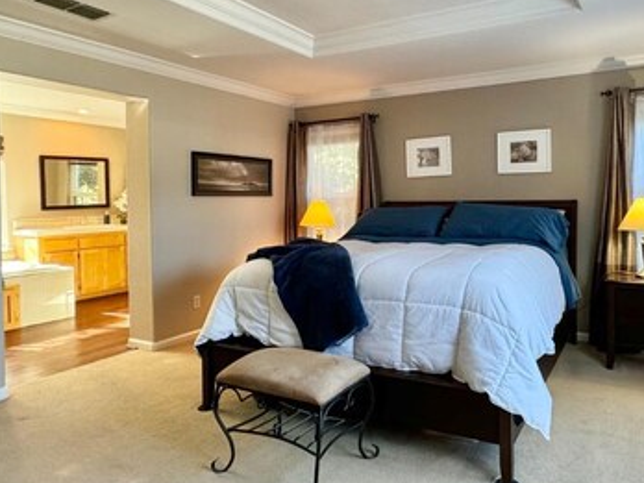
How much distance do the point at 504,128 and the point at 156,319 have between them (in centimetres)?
347

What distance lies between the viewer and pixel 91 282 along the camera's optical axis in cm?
677

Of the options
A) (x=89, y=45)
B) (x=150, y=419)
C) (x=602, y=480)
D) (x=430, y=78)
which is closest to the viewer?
(x=602, y=480)

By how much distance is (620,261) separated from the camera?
3660 mm

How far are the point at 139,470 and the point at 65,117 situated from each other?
5.66 metres

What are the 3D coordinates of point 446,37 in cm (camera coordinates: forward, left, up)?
(334, -92, 147)

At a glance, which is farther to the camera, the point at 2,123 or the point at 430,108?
the point at 2,123

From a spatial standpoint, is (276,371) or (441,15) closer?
(276,371)

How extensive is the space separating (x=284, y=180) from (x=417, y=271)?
3320mm

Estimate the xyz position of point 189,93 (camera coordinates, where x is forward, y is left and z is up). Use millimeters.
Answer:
(4625, 1128, 1358)

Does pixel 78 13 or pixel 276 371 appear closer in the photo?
pixel 276 371

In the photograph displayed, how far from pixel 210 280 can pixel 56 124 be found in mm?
3591

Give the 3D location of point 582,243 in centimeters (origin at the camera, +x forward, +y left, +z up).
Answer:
(392, -226, -1)

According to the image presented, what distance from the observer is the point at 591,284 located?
3884 mm

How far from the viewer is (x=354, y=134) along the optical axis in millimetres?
5202

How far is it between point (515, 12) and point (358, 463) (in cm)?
279

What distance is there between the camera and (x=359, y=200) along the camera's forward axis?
16.7 feet

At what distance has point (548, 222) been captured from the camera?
11.9ft

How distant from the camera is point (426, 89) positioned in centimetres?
470

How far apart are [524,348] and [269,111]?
4051 mm

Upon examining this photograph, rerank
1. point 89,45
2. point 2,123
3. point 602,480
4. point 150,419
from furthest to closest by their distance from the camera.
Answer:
point 2,123 → point 89,45 → point 150,419 → point 602,480

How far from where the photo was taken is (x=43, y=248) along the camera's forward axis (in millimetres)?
6228

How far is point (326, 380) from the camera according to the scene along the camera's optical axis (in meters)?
2.19
